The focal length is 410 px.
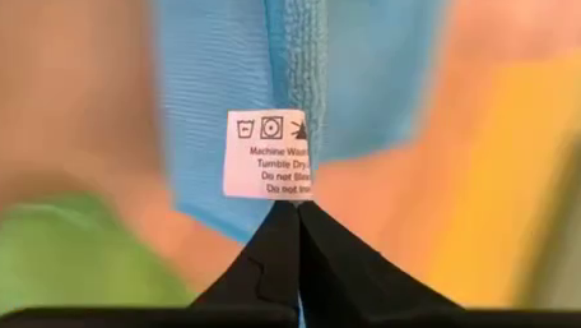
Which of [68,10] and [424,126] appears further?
[424,126]

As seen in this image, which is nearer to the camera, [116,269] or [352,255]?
[352,255]

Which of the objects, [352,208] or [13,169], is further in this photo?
[352,208]

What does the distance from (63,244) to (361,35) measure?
0.654ft

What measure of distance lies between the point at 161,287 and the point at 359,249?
0.156 metres

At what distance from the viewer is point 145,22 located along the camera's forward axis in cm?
17.8

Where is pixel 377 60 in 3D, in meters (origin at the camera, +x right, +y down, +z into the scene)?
(0.054, -0.065, 0.266)

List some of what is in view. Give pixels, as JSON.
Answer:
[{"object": "white care label", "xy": [273, 155]}]

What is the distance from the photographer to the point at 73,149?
168mm

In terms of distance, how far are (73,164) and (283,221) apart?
0.122 meters

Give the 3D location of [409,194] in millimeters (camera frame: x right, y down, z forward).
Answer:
(88, 23, 320)

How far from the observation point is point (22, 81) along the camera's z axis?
5.96 inches

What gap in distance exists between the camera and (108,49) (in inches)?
6.69

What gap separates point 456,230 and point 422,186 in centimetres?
4.5

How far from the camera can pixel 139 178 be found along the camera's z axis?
0.623ft

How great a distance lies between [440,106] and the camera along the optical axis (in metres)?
0.324

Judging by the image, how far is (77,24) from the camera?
0.160 metres

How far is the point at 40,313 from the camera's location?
1.29 inches
